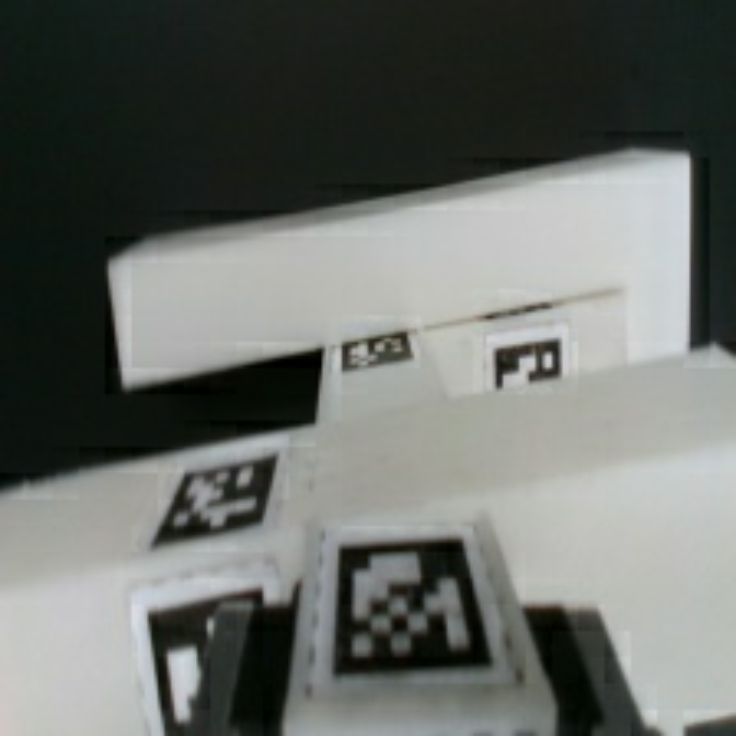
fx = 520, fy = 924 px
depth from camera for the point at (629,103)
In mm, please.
Looks like 177 millimetres.
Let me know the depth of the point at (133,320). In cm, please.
I'd estimate 15.1 centimetres.
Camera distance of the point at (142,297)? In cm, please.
Approximately 15.0 centimetres.
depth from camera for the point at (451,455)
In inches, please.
About 3.9 inches from the camera.
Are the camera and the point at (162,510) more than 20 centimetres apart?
No
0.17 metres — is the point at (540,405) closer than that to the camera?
Yes
